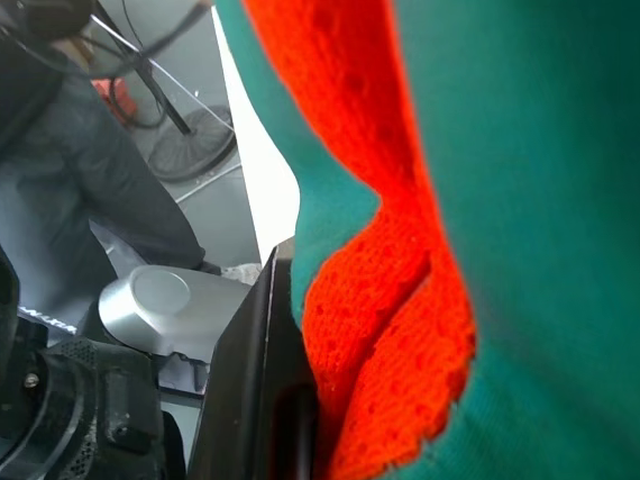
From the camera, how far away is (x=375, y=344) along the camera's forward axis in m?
0.06

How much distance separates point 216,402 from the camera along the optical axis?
6.4cm

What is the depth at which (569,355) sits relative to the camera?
0.170 ft

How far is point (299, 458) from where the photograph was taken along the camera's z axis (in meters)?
0.06

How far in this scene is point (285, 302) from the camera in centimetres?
6.8

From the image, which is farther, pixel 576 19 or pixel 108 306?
pixel 108 306

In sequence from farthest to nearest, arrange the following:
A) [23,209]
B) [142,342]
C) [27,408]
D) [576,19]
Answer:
1. [23,209]
2. [142,342]
3. [27,408]
4. [576,19]

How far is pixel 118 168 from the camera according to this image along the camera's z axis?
2.411 feet

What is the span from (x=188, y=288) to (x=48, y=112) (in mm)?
381

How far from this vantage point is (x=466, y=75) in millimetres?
49

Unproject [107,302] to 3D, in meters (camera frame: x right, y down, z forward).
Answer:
(-0.186, 0.055, 0.382)

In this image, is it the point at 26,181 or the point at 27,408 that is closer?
the point at 27,408

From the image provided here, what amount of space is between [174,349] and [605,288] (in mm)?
392

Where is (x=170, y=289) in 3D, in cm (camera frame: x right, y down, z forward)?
(-13.9, 4.6, 40.6)

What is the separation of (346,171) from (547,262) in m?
0.03

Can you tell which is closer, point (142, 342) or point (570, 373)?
point (570, 373)

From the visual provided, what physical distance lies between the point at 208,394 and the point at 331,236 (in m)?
0.03

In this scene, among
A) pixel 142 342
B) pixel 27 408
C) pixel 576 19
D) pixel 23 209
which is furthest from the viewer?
pixel 23 209

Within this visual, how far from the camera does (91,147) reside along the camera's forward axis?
0.67 m

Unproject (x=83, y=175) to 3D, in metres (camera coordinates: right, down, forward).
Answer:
(-0.369, -0.100, 0.675)

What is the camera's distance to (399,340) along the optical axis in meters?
0.06

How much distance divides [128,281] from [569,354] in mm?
390
